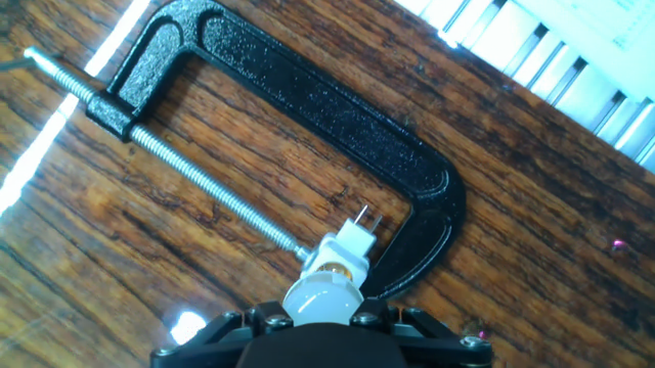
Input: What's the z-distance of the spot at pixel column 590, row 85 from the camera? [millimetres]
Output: 363 mm.
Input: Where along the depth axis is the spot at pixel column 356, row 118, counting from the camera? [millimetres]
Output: 363 mm.
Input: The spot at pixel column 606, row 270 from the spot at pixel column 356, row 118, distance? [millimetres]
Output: 233 mm.
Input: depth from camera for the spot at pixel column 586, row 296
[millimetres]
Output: 373 mm.
